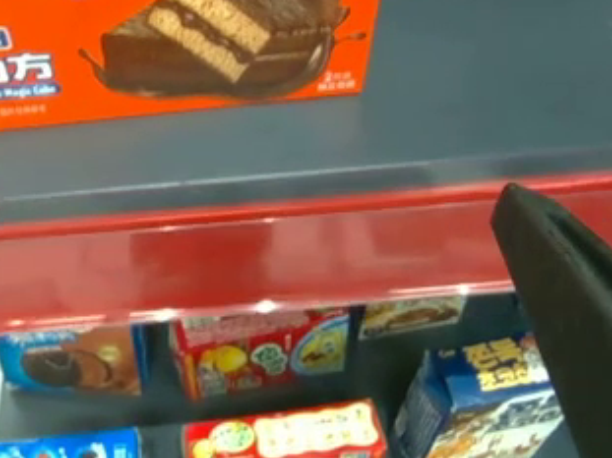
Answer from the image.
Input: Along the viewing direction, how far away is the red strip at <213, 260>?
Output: I'd say 21.1 cm.
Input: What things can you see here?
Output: I can see an orange box with a chocolate cake picture, several red and blue snack boxes, a dark shelf with a red edge, and a black angular piece at the right.
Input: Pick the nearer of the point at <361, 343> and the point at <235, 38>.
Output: The point at <235, 38>.
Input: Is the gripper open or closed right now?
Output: Can't tell from this view
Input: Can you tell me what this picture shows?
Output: A close, slightly blurry view of dark shelves with a red front edge, holding colorful snack boxes above and below, with a dark angular object jutting in from the right.
